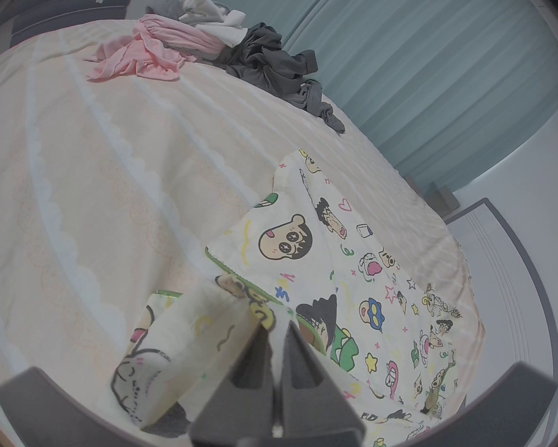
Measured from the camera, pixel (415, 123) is 961 mm away.
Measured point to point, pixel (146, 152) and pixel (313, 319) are 192 mm apart.
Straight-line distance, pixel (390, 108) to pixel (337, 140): 994 mm.
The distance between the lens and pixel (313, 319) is 112 mm.
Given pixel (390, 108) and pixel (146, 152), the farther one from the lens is pixel (390, 108).
